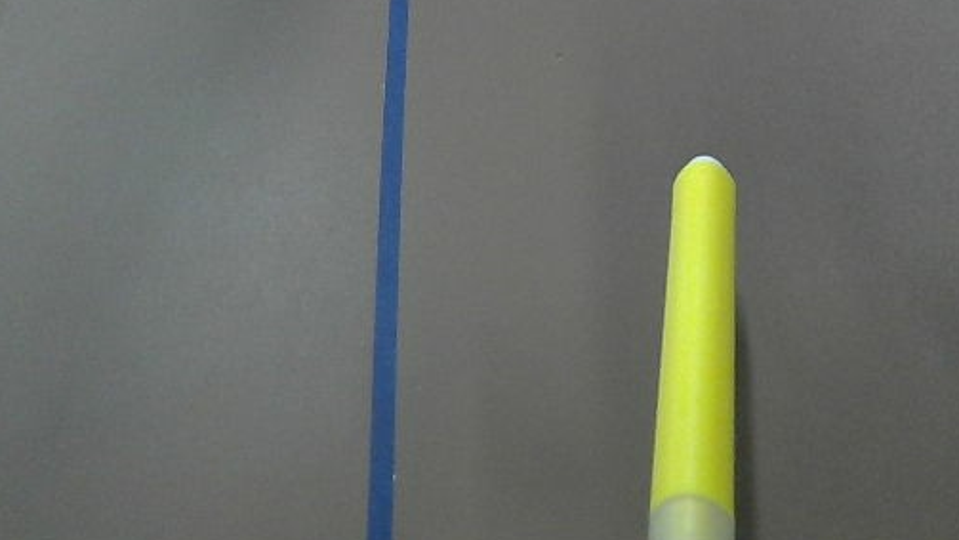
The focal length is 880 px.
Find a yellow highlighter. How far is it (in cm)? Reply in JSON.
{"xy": [691, 537], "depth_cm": 15.2}
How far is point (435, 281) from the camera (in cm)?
30.8
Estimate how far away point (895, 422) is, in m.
0.22
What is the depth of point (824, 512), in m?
0.22
